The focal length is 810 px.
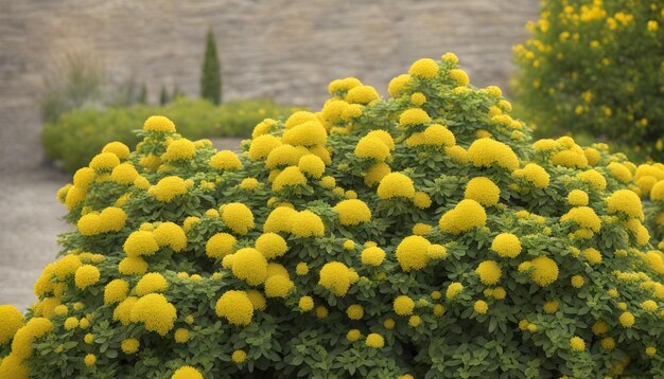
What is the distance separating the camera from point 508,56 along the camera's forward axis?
17.5 meters

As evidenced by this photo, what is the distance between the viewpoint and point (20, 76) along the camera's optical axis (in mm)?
16688

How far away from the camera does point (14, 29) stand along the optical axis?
59.3 ft

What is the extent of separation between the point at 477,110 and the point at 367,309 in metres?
1.31

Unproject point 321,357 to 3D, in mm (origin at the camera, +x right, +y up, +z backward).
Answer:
(-41, -678, -3268)

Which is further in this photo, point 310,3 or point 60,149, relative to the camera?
point 310,3

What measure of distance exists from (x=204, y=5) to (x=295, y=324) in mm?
17544

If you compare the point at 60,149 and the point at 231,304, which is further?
the point at 60,149

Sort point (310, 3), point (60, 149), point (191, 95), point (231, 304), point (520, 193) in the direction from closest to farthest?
point (231, 304)
point (520, 193)
point (60, 149)
point (191, 95)
point (310, 3)

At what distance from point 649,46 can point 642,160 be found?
3.88 ft

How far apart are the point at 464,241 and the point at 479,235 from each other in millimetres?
85

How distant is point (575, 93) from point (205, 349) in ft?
23.0

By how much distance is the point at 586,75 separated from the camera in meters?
8.92

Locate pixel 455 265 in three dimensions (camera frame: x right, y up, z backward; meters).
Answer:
(0.51, -0.31, -3.36)

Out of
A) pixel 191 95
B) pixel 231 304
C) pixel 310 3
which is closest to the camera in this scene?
pixel 231 304

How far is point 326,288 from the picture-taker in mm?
3285

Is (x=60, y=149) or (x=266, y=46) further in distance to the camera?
(x=266, y=46)

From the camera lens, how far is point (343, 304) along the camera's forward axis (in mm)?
3402

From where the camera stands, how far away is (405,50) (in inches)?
702

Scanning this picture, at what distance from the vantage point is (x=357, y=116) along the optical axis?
13.5 feet

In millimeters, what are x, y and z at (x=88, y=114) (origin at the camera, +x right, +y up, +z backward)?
(-3775, 1160, -12570)

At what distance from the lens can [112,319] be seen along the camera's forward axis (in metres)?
3.33

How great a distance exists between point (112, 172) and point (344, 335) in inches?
57.2
